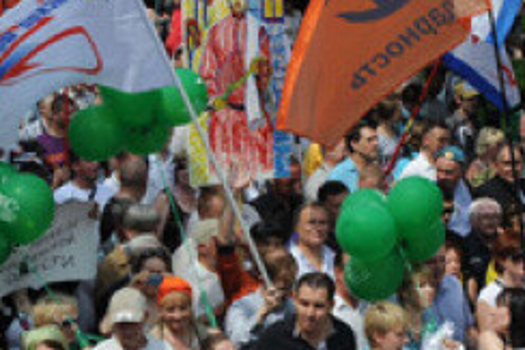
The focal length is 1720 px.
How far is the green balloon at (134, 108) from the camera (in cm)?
907.0
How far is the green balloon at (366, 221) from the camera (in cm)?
841.4
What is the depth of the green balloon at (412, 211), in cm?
864.1
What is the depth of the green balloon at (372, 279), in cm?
860.9
